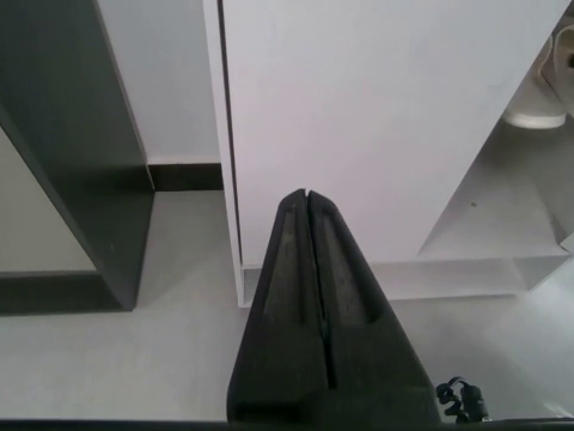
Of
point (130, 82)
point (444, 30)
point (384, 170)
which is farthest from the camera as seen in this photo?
point (130, 82)

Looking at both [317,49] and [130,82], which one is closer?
[317,49]

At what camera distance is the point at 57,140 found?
1.253ft

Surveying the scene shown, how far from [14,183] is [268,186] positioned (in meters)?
0.242

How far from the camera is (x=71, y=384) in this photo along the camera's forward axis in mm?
525

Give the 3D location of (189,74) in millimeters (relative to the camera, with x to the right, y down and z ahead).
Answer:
(-141, -202, 561)

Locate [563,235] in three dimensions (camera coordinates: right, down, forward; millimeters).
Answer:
(366, 26, 525)

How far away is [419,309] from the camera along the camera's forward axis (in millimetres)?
616

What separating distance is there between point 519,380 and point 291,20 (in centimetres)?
58.0

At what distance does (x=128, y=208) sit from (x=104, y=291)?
12.5 centimetres

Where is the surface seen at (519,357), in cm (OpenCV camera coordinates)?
(34.4, 21.0, 58.4)

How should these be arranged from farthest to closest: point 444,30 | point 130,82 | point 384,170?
point 130,82 > point 384,170 > point 444,30

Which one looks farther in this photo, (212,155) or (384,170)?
(212,155)

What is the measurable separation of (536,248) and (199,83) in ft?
1.704

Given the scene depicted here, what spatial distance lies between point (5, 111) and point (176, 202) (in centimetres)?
41.0

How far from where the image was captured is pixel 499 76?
31.1 centimetres

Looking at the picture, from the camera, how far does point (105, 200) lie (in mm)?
495

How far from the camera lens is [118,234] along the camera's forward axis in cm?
53.8

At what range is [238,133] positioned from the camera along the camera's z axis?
0.338 metres

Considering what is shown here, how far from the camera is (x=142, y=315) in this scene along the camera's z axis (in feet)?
1.925

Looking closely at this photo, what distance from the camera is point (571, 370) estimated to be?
1.895ft

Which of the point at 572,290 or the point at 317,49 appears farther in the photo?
the point at 572,290

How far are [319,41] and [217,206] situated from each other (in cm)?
47.4
